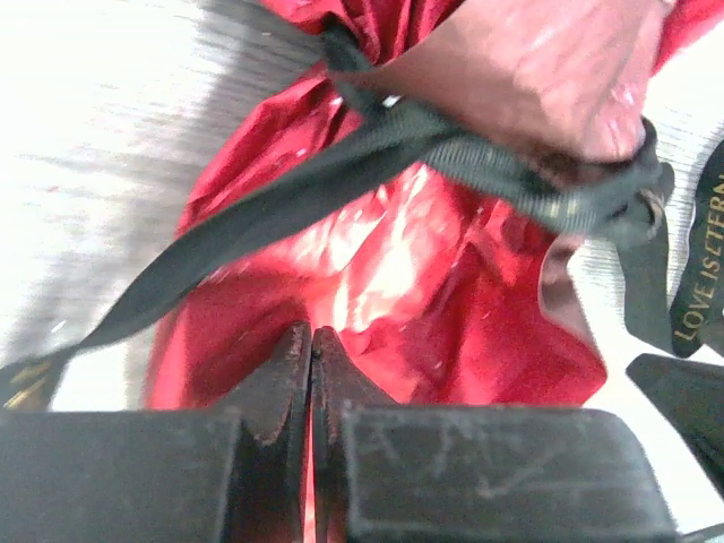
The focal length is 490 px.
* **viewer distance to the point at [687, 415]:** 185mm.
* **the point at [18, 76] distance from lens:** 108mm.
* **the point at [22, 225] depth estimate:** 120mm.
